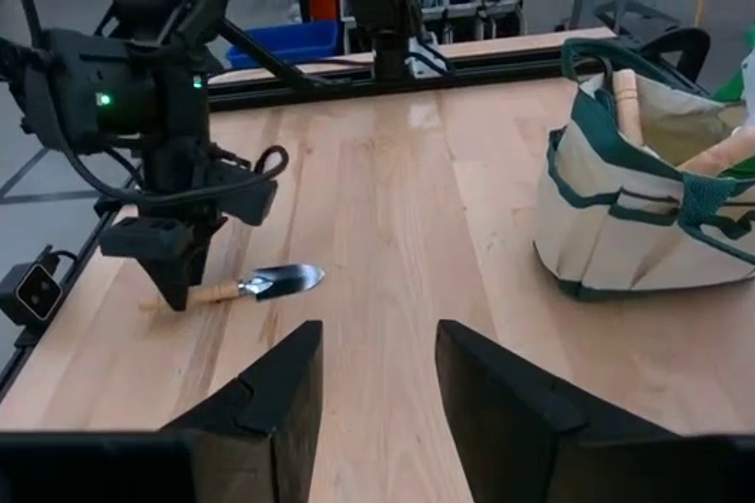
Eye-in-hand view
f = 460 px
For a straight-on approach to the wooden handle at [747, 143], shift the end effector 24cm to the right and 2cm up.
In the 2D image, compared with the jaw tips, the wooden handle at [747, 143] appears higher.
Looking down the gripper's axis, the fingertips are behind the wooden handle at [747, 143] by 19cm.
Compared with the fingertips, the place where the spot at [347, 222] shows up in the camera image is higher.
